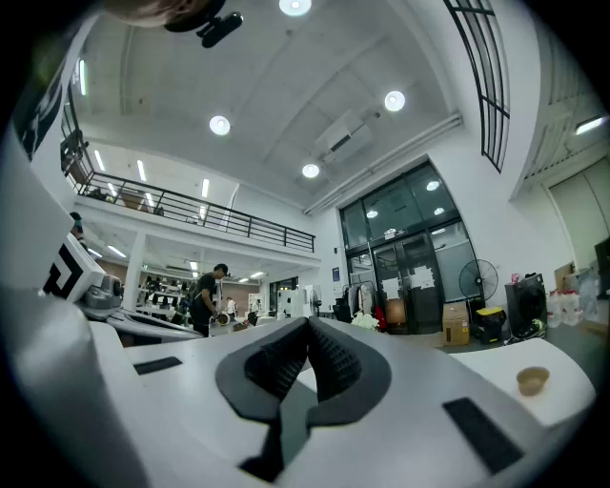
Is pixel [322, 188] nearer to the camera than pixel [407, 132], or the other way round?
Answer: pixel [407, 132]
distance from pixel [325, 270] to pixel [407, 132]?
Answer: 573 centimeters
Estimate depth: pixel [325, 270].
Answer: 566 centimeters
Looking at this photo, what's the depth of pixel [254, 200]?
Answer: 522 centimeters
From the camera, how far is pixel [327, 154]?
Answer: 447 centimeters
